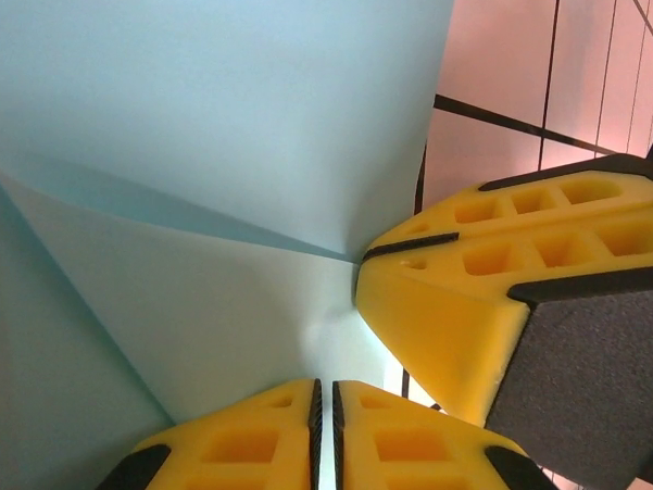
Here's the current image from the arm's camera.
depth of the sheet near x=225, y=121
No need to be exact.
Approximately 3 inches.
What distance separates point x=214, y=32 from the camera? No need to be exact.
Approximately 3 inches.
Tell me how far it is between the sheet near x=225, y=121 and point x=627, y=323. No need to be exact.
Approximately 3 inches.
dist point x=424, y=26 to point x=225, y=365? No need to be exact.
Approximately 4 inches.
How far does point x=108, y=112 lie from the point of view of this shot? No need to be exact.
Approximately 2 inches.
What depth does the camera see point x=178, y=356 at? No need to be exact.
Approximately 3 inches.
How far off is point x=627, y=323 from whoever took this picture? No need to be exact.
Approximately 3 inches.
